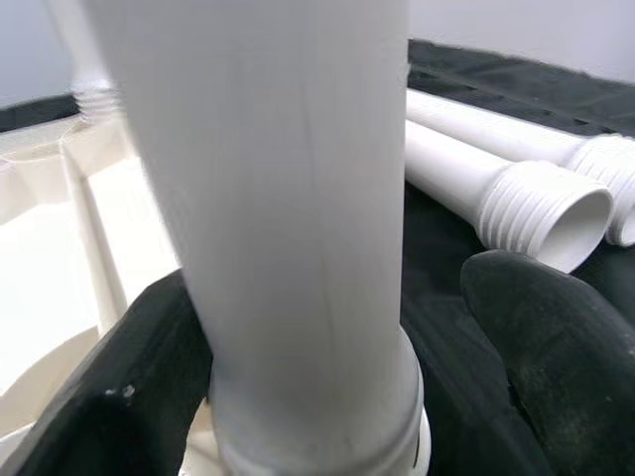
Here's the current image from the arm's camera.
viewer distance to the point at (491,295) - 0.083 meters
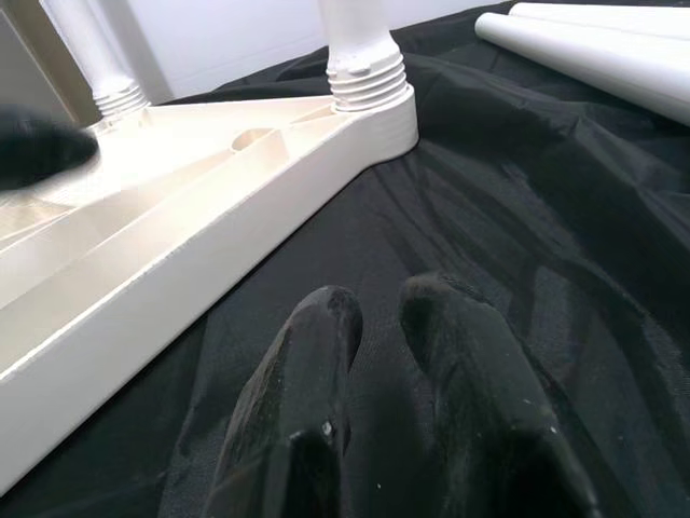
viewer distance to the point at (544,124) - 0.210 meters
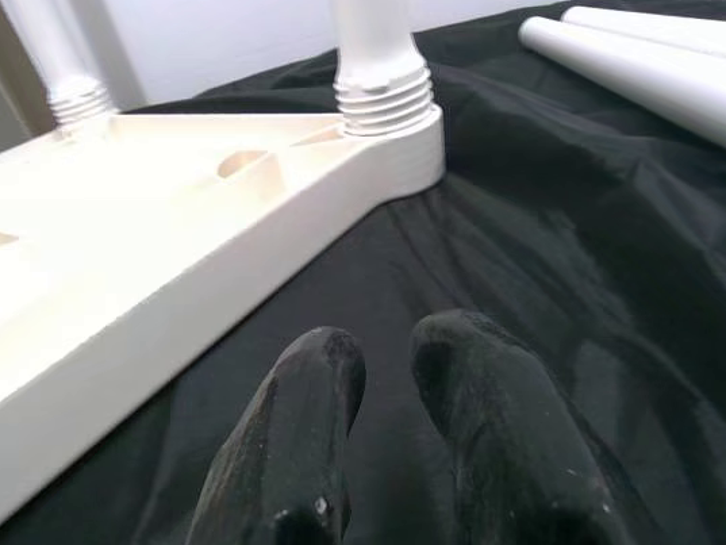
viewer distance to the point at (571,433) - 0.063 meters
